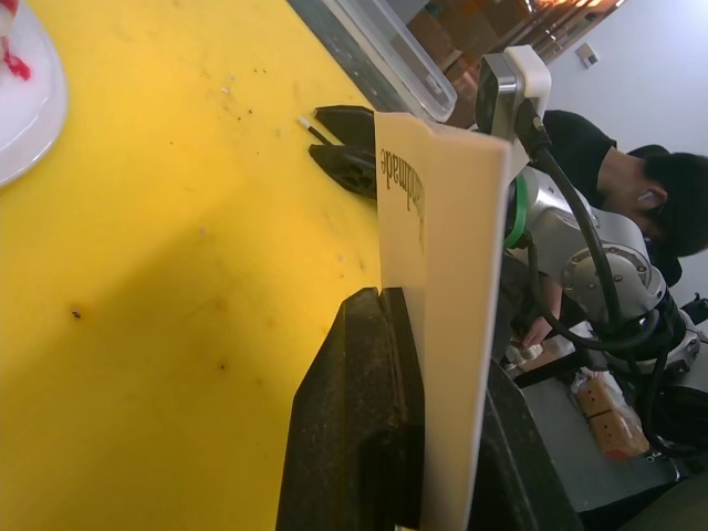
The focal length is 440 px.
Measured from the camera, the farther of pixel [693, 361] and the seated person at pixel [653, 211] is the seated person at pixel [653, 211].
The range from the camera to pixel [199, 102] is 19.3 centimetres.
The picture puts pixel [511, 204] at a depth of 27.5 centimetres.
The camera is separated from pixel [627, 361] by 30.3 centimetres.
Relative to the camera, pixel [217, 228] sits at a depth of 16.1 centimetres.
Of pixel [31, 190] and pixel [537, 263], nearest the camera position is pixel [31, 190].
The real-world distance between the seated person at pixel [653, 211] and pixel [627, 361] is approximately 77.4 centimetres.
